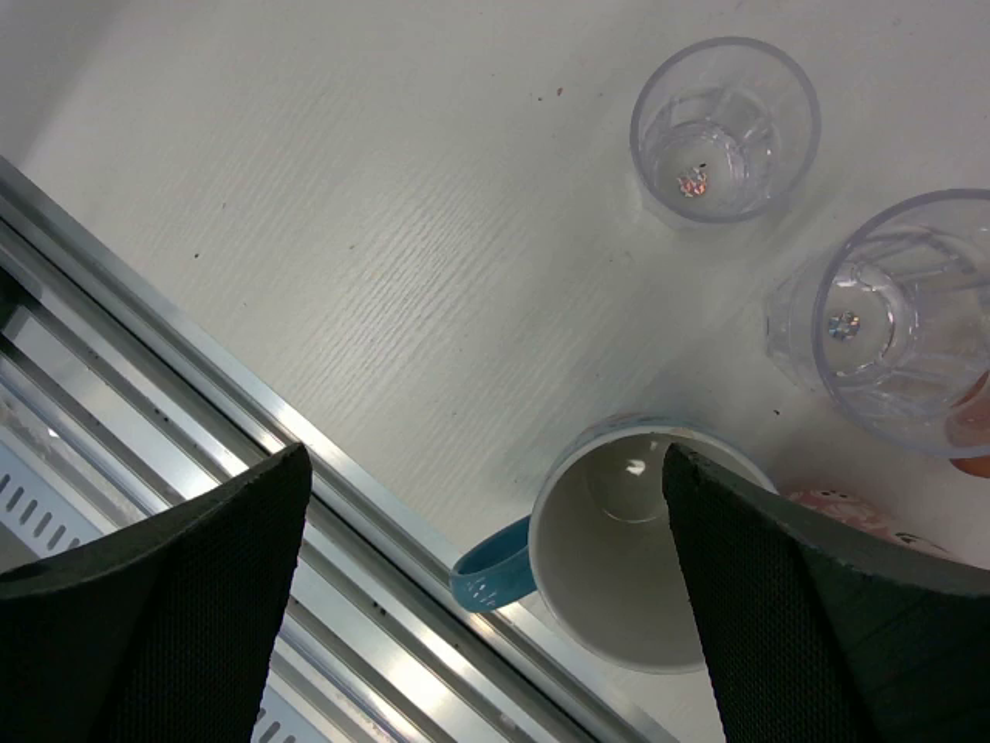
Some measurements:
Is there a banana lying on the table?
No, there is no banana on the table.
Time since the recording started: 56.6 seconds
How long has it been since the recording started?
It has been 56.6 seconds since the recording started.
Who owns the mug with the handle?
I can't tell from the photo who owns the mug.
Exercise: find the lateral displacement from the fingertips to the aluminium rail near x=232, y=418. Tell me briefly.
Best guess: 13.9 cm to the left.
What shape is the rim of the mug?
The rim of the mug is round.
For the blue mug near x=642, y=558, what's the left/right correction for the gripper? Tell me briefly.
6.7 cm to the right, more or less.
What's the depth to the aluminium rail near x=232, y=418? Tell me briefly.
32.9 cm, roughly.
